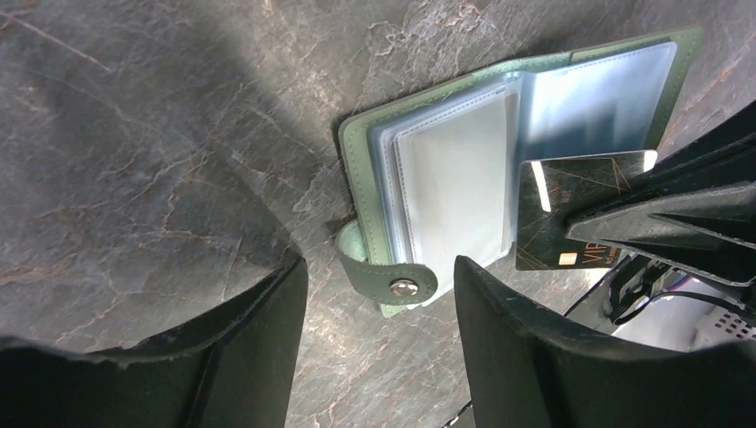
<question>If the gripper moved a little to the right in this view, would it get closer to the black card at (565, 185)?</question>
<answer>Yes</answer>
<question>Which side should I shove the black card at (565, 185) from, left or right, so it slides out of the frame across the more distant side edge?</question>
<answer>Right</answer>
